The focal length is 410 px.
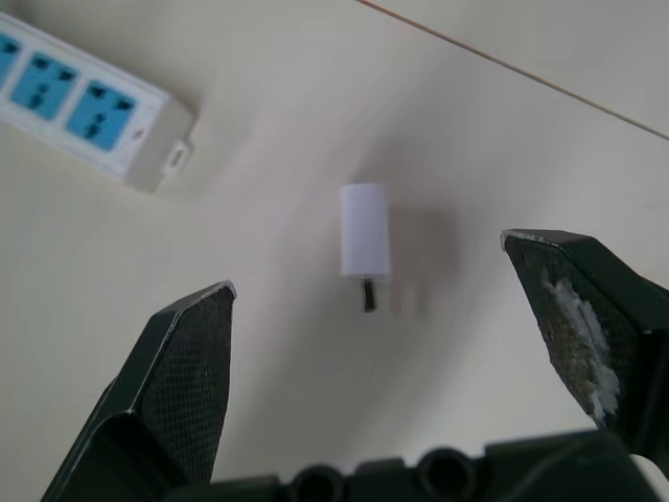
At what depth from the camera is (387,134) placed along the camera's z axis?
233 millimetres

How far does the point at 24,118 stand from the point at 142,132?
7.0cm

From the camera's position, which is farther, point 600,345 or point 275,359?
point 275,359

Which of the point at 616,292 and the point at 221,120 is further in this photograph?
the point at 221,120

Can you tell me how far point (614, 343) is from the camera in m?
0.064

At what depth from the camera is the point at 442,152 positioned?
229 mm

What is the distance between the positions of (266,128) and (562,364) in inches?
7.93

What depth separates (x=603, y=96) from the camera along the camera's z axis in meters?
0.236

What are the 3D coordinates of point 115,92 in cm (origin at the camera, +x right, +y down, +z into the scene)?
(-11.8, -8.7, 22.4)

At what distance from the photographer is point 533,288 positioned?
0.293 ft

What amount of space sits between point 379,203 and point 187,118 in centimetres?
12.1

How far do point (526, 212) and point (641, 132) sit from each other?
0.085 metres

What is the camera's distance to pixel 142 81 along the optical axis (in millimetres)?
225

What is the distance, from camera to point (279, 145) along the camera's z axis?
236 mm

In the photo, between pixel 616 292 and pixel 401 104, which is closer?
pixel 616 292

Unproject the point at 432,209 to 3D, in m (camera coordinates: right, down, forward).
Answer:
(0.056, -0.022, 0.223)

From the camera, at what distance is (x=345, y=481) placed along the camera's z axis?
0.057 metres

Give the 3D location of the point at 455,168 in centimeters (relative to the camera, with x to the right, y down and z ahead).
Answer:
(7.0, -4.6, 22.8)

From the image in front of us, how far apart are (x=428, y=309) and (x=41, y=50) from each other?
25.9cm

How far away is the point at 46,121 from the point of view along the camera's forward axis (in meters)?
0.226

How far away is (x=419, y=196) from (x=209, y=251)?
0.118 meters
